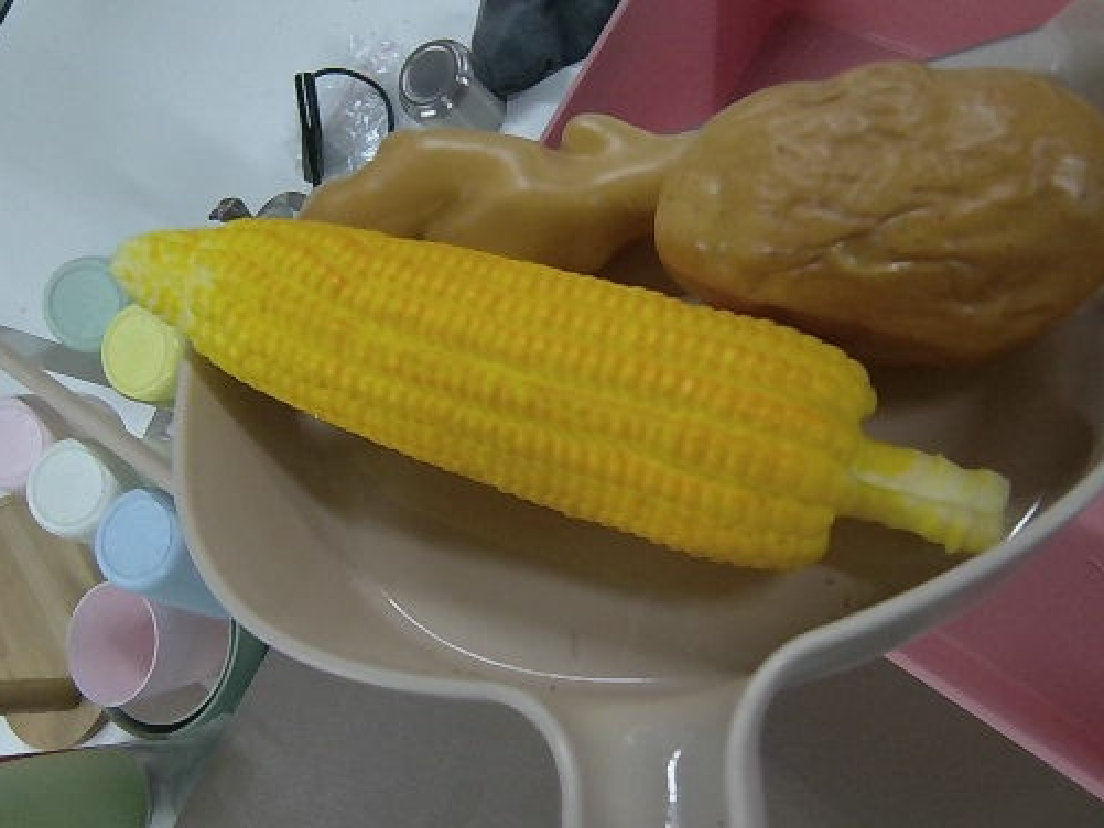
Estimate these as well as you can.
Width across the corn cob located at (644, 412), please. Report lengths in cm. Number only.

4.0

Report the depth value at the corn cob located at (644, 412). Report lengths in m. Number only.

0.170

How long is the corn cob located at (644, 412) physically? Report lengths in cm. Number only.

17.4

